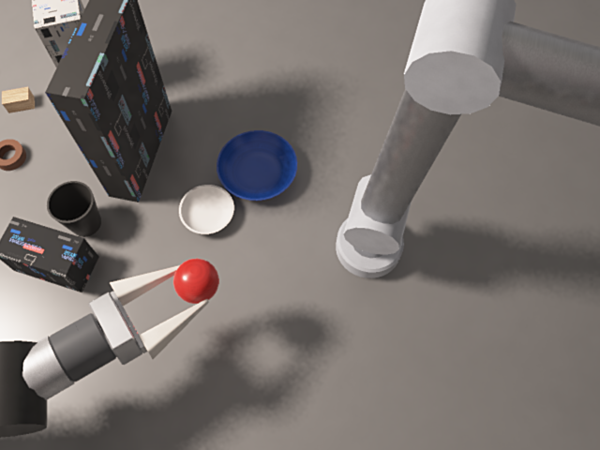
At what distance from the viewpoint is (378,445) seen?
0.839m

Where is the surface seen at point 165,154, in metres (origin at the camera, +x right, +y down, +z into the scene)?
(-0.242, -0.128, 1.038)

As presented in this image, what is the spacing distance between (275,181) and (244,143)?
90 mm

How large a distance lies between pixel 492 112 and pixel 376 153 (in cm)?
23.1

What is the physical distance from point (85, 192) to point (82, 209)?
0.183 ft

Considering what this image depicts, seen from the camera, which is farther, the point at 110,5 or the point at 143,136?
the point at 143,136

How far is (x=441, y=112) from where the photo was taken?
0.565 m

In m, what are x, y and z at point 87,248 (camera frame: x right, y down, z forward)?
(-0.335, 0.038, 0.903)

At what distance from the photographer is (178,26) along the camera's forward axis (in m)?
1.164

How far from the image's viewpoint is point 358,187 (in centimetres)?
85.8

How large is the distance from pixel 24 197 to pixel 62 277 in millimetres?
223

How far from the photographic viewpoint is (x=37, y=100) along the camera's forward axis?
3.560 feet

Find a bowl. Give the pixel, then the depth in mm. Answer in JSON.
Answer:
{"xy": [206, 209], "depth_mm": 988}

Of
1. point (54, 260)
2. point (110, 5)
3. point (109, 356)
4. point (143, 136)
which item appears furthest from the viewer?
point (143, 136)

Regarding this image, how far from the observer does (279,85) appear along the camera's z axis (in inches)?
43.47

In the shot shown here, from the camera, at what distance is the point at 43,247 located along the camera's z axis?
87.5 centimetres

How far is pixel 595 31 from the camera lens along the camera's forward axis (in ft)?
3.820

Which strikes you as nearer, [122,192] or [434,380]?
[434,380]

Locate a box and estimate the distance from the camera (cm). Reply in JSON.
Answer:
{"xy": [47, 254], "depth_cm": 87.0}
